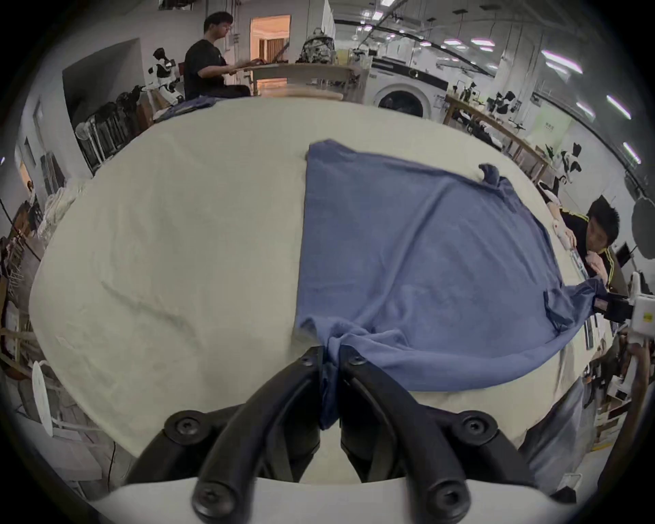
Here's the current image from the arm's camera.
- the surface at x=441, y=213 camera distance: 11.8 in
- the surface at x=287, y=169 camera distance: 12.1 in
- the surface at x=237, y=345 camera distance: 6.4 in
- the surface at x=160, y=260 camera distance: 7.5 in
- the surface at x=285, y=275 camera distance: 8.2 in
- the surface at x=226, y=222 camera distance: 9.2 in
